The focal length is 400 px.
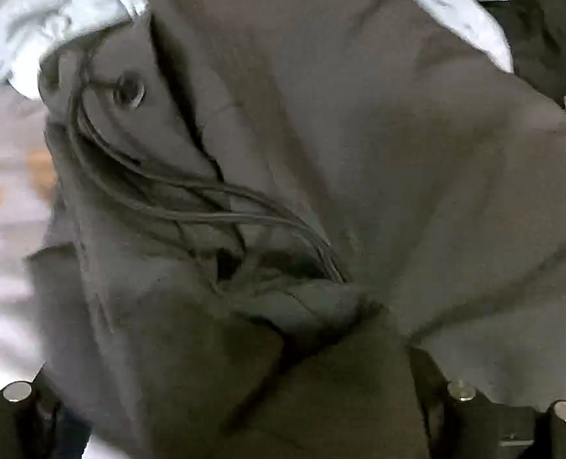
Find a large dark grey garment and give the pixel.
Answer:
[299, 137]

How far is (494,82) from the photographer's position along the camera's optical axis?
0.497ft

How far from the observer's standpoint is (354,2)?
6.22 inches

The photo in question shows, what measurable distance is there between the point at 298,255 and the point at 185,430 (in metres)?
0.061

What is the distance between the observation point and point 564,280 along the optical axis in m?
0.105

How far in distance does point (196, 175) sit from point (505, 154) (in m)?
0.112

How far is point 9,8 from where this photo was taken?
26.8 cm

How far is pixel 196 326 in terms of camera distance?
0.296 ft

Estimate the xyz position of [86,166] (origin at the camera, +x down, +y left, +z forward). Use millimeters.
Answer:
(-18, 57, 105)

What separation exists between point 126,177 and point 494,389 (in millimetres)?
129

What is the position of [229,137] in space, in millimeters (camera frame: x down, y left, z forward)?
(-28, 16, 119)

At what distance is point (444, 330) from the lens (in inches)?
4.61

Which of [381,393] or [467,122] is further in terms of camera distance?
[467,122]

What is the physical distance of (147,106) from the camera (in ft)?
0.368

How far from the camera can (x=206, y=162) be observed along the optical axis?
118mm

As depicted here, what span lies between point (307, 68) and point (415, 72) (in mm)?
46

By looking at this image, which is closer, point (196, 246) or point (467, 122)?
point (196, 246)

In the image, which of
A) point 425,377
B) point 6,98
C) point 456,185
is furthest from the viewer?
point 6,98
